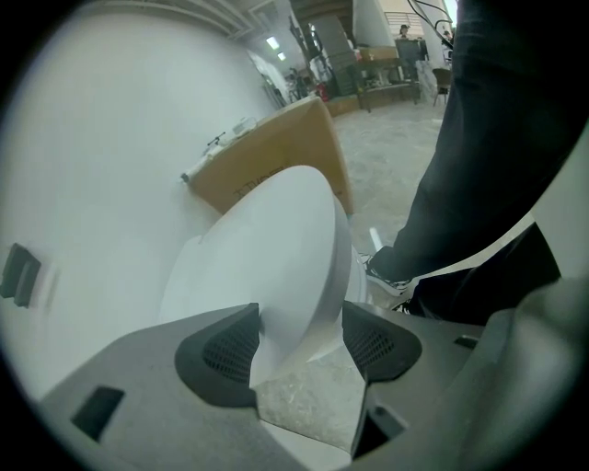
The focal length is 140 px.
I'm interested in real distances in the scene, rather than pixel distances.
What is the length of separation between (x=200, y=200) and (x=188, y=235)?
0.793ft

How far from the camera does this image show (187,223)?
0.64m

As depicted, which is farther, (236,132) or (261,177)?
(236,132)

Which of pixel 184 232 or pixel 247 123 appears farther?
pixel 247 123

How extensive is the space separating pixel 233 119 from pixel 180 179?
1.09m

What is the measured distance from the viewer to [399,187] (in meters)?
0.79

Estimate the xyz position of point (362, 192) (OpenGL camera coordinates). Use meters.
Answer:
(0.439, 0.309, -0.907)

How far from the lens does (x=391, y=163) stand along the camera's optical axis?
3.076 feet

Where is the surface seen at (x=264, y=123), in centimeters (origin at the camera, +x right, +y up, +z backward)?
(-13.8, 44.3, -44.7)

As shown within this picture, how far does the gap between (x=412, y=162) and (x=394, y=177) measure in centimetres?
26.5

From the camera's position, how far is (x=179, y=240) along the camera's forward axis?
22.70 inches

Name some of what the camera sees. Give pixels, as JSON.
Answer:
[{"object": "white oval plastic toilet lid", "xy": [285, 247]}, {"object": "black trouser leg", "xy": [497, 166]}]

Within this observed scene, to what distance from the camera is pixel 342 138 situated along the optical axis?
58.64 inches

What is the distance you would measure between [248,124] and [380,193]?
123.0 centimetres

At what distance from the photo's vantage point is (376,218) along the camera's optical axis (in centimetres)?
75.9

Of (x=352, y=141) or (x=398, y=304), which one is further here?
(x=352, y=141)

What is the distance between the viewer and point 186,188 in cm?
65.3

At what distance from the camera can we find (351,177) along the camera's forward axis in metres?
1.04
